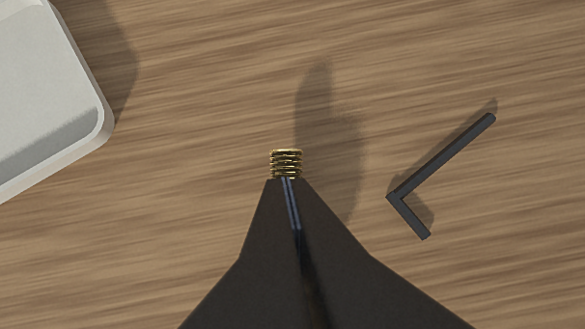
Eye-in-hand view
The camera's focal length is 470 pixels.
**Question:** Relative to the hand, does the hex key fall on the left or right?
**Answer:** right

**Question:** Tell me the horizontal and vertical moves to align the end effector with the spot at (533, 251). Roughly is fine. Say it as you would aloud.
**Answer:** twelve centimetres right; six centimetres down

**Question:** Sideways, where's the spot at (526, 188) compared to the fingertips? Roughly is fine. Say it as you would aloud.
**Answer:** twelve centimetres right

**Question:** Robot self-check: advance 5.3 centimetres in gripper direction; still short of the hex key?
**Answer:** yes

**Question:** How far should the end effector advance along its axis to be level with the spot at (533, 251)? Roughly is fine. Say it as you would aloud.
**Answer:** seven centimetres

